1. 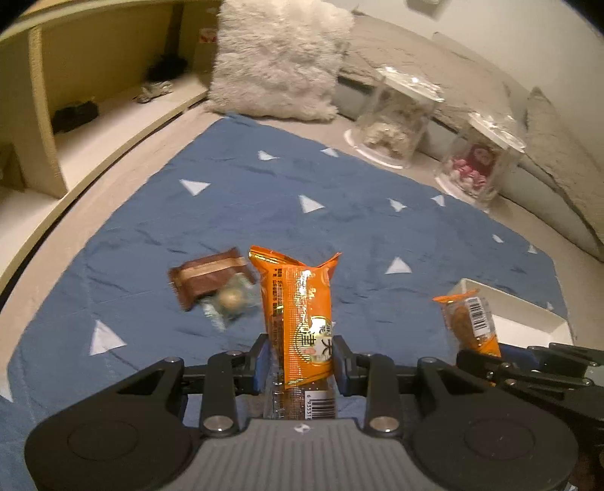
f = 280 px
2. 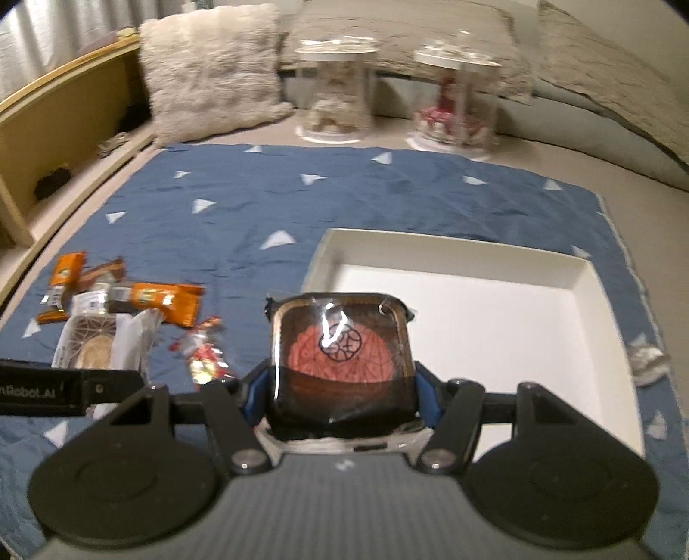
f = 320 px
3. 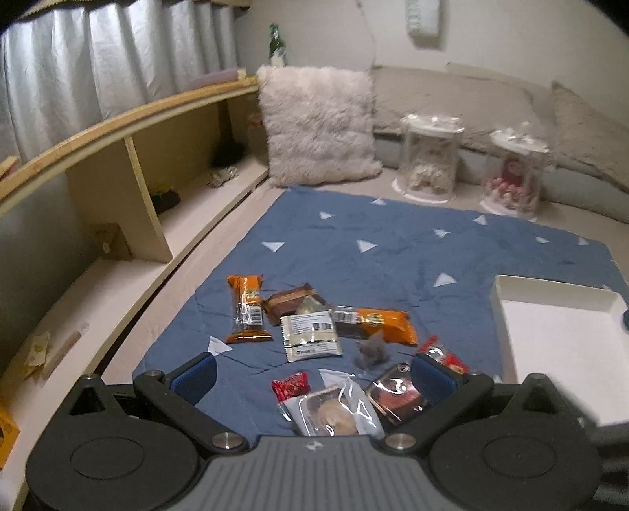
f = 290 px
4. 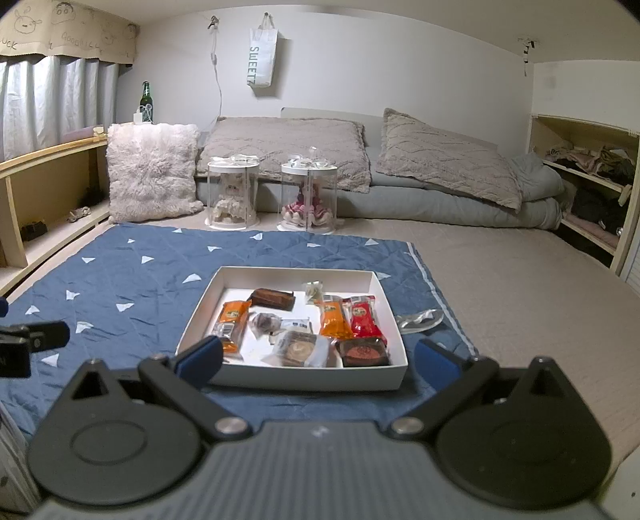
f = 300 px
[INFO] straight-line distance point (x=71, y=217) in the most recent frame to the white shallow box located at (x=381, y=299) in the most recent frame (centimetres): 105.6
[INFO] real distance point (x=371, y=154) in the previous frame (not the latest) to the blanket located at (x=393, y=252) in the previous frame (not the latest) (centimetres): 44.7
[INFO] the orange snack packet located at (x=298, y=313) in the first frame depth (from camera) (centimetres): 14.5
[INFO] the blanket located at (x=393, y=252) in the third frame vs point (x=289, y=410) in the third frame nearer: point (x=289, y=410) in the third frame
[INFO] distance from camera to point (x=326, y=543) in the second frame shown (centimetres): 3.7
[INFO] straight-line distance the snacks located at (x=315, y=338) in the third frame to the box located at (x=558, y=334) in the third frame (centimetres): 41.7
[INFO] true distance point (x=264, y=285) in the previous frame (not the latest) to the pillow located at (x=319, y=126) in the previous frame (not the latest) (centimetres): 50.2
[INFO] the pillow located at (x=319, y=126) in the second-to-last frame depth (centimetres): 71.3
